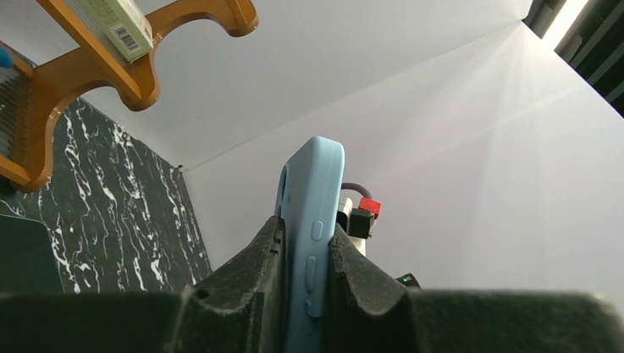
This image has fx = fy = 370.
<question>Less than 50 cm from the camera: is that where point x=362, y=41 is? Reply YES or NO.</question>
<answer>NO.</answer>
<question>Less than 200 cm from the camera: is that where point x=413, y=122 is? Reply YES or NO.</question>
<answer>YES.</answer>
<question>Less than 40 cm from the camera: is that where point x=523, y=49 is? Reply YES or NO.</question>
<answer>NO.</answer>
<question>Less than 150 cm from the camera: is that where point x=443, y=114 is? Reply YES or NO.</question>
<answer>YES.</answer>
<question>Less than 8 cm from the camera: is that where point x=291, y=301 is? Reply YES or NO.</question>
<answer>NO.</answer>
<question>Less than 100 cm from the camera: is that where point x=423, y=6 is? Reply YES or NO.</question>
<answer>YES.</answer>
